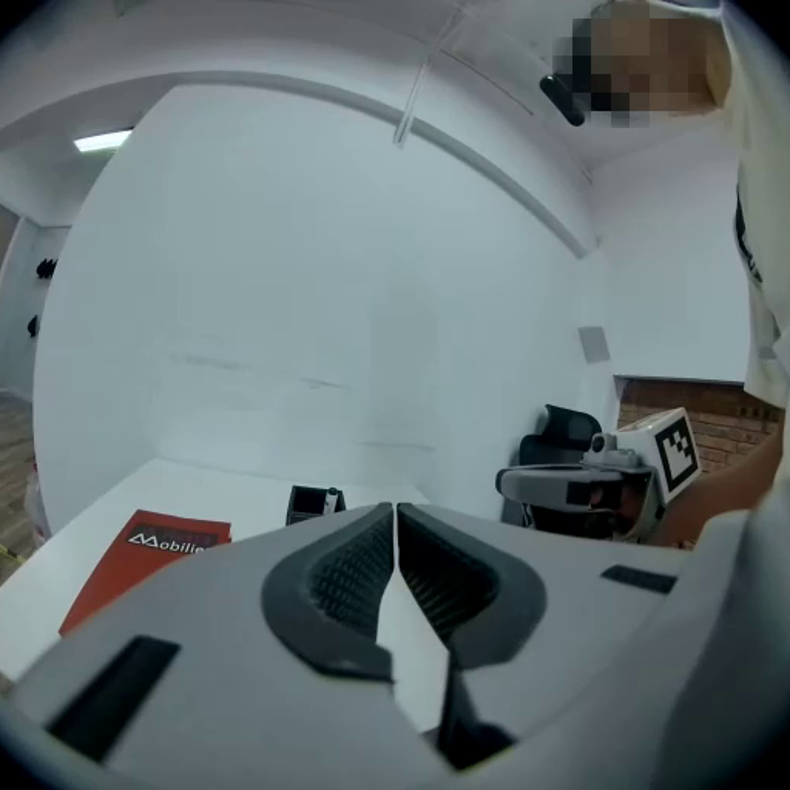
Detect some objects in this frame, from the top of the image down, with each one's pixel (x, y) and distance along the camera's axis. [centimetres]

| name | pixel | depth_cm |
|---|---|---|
| black office chair | [565, 435] | 91.3 |
| small black box | [304, 503] | 33.8 |

